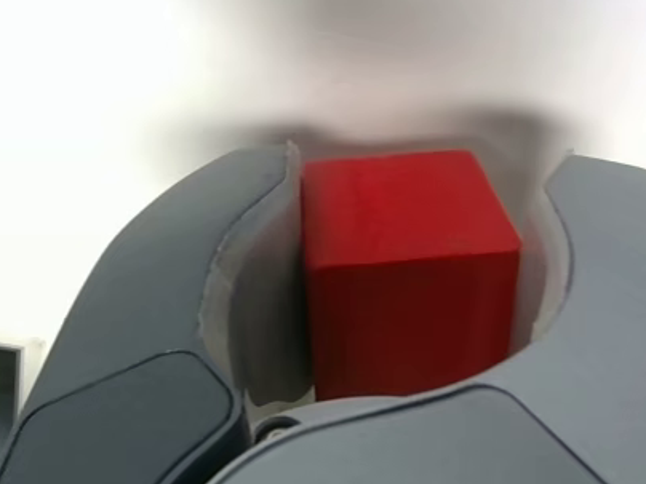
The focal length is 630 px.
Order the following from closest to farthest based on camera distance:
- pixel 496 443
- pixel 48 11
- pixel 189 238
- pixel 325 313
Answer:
pixel 496 443 → pixel 189 238 → pixel 325 313 → pixel 48 11

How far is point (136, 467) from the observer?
64 millimetres

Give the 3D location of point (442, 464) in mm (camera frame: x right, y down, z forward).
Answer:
(11, 20, 58)

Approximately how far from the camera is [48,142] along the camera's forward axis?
156 millimetres

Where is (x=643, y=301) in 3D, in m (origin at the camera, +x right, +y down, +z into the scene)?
(0.037, 0.007, 0.073)

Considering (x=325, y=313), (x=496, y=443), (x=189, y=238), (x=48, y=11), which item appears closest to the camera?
(x=496, y=443)

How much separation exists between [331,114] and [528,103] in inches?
1.99

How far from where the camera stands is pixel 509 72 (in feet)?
0.506

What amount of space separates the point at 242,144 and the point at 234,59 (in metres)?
0.023

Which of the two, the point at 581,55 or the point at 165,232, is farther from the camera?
the point at 581,55

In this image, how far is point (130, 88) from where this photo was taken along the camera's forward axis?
14.9cm

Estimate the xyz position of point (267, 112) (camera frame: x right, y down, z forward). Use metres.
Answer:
(-0.014, -0.033, 0.156)

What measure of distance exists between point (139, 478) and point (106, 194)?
117 mm

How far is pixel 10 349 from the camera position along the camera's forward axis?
19.7 cm

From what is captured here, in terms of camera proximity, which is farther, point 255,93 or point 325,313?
point 255,93

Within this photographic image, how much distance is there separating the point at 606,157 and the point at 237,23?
4.08 inches

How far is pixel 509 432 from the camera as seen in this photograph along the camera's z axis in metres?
0.060

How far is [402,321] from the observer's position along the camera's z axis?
0.383 feet

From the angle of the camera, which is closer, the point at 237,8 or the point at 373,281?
the point at 373,281

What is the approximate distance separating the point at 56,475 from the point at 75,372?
0.014m

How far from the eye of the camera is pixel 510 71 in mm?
154

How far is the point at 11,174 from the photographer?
0.161 m
